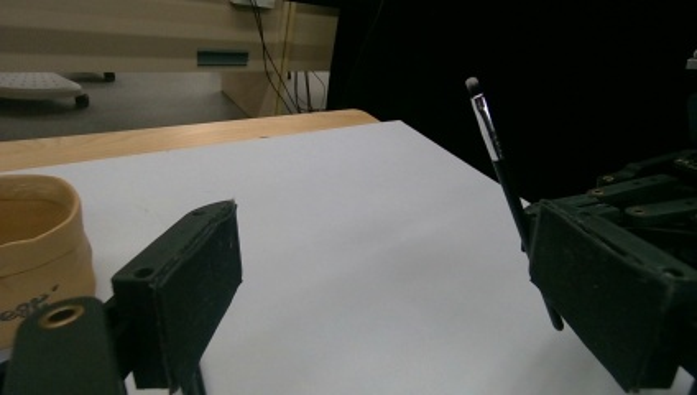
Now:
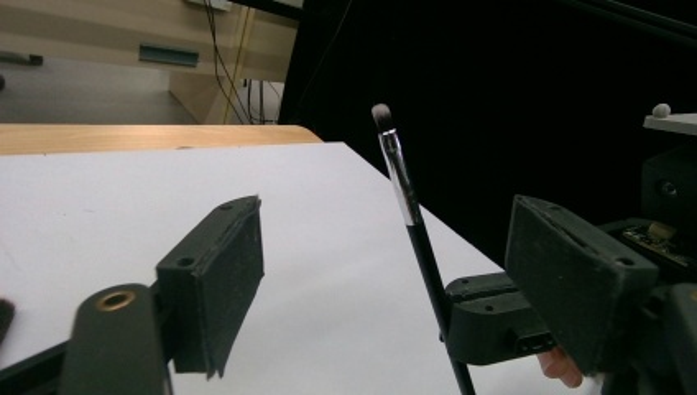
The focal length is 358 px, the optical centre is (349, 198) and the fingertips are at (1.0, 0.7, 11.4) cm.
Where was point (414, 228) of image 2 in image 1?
[500, 164]
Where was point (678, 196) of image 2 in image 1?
out of view
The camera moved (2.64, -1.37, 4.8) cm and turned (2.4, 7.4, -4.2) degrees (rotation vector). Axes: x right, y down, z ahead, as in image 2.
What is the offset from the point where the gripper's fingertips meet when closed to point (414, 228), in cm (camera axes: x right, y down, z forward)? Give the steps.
Same point in image 1: (500, 164)
Lens distortion: small
Without the rotation = (500, 164) rotated by (-2.4, -7.4, 4.2) degrees = (449, 189)
Parallax in y = 189 - 228 = -39 px
Pixels from centre = 189 - 198 = -9 px
Depth = (focal length × move down - pixels from centre × move ahead) / parallax = (358 × (-1.37) - (-9) × 4.8) / (-39) = (-490.46 - (-43.2)) / (-39) = -447.26 / (-39) = 11.5 cm
Right of the camera = (x - centre x) × depth / focal length = (414 - 349) × 11.5 / 358 = 2.1 cm
Down from the camera = (y - centre y) × depth / focal length = (228 - 198) × 11.5 / 358 = 1.0 cm
Offset = (right, down, depth) - fingertips = (2.1, 1.0, 11.5) - (1.0, 0.7, 11.4) = (1.1, 0.3, 0.1) cm
Would closing now pinch that exact spot? yes
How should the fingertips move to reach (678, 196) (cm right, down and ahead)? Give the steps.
Same point in image 1: out of view, so can't triangulate
Estimated depth ≈ 15.5 cm
Right of the camera ≈ 14.4 cm
Down from the camera ≈ -0.1 cm
Offset = (right, down, depth) - fingertips = (14.4, -0.1, 15.5) - (1.0, 0.7, 11.4) = (13.4, -0.8, 4.1) cm
Would closing now pinch that exact spot? no
